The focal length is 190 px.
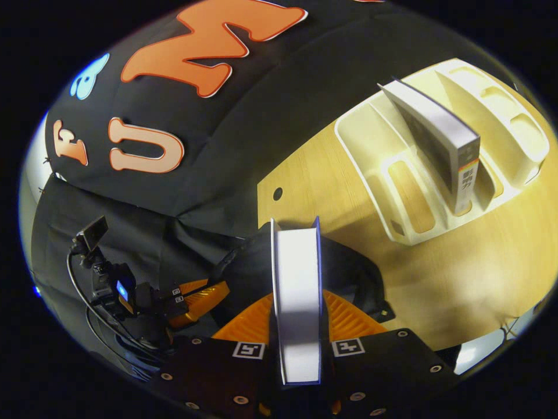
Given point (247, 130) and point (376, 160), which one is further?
point (247, 130)

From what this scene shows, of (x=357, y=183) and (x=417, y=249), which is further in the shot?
(x=357, y=183)

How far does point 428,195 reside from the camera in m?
0.288

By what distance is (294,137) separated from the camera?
0.607 metres

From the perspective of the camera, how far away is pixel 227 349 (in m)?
0.061

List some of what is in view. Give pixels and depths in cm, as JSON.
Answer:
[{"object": "cream bookshelf", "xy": [383, 163], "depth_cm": 37.3}, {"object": "book", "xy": [297, 291], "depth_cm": 12.1}]

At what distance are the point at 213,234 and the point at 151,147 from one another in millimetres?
786

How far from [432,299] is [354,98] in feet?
2.103

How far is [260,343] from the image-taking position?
0.220 feet

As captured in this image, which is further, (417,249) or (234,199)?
(234,199)

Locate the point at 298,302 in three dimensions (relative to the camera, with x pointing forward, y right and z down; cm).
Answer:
(11.8, 1.3, 7.6)

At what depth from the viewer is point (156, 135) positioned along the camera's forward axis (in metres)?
0.431

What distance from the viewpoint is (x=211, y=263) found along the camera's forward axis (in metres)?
1.151

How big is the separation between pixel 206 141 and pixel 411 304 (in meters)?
0.738

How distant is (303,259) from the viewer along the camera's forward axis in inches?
5.01

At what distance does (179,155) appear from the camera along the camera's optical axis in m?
0.554

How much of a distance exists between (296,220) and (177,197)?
608mm

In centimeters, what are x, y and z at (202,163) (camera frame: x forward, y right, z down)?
(63.5, -28.7, -19.6)
